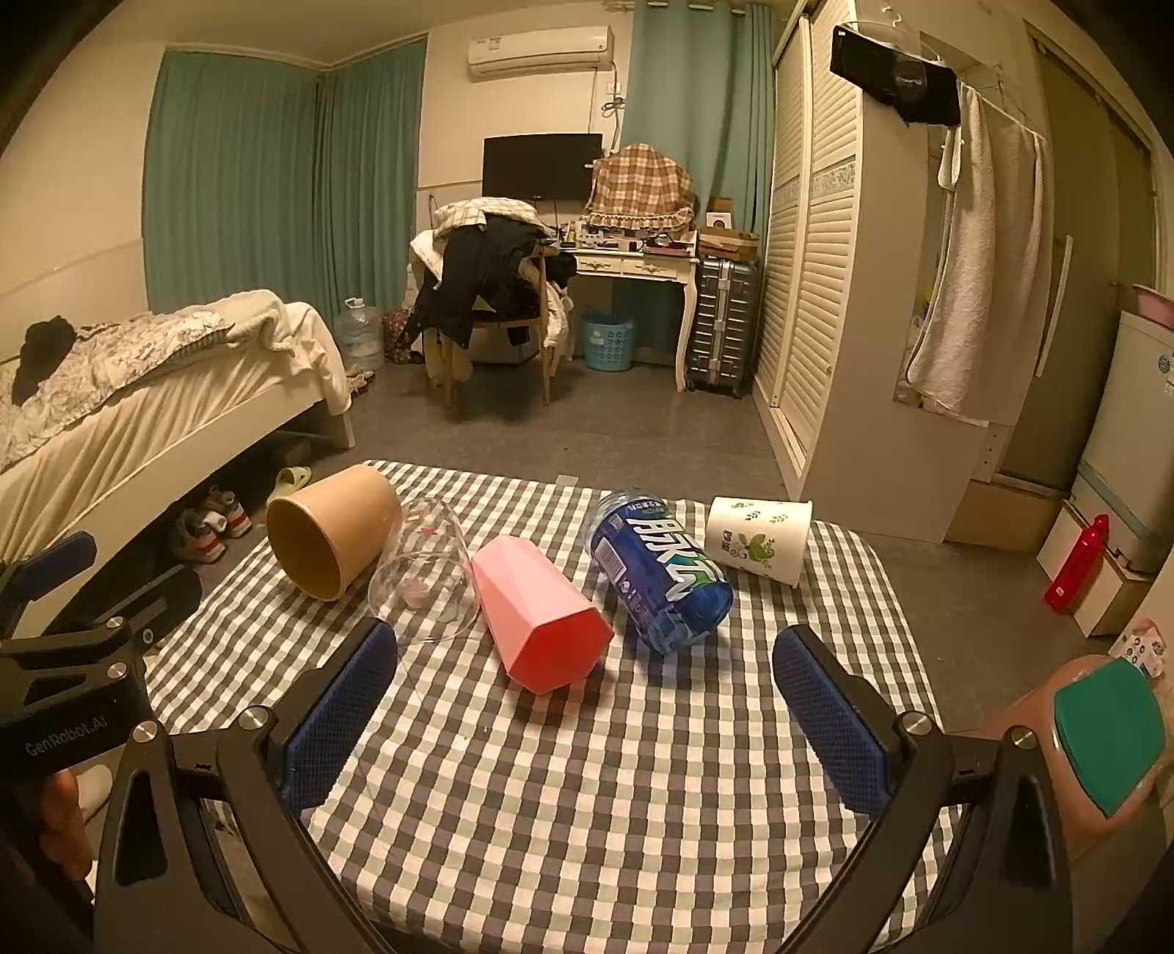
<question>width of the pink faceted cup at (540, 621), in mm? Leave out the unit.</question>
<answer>57</answer>
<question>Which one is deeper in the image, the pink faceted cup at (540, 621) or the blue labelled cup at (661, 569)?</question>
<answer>blue labelled cup</answer>
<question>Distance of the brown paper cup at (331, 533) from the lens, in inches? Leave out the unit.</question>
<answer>10.6</answer>
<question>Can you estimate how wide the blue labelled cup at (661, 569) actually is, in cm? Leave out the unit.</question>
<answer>6.2</answer>
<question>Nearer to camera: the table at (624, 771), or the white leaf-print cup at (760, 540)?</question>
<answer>table</answer>
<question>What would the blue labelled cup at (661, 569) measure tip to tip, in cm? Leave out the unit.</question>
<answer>12.0</answer>
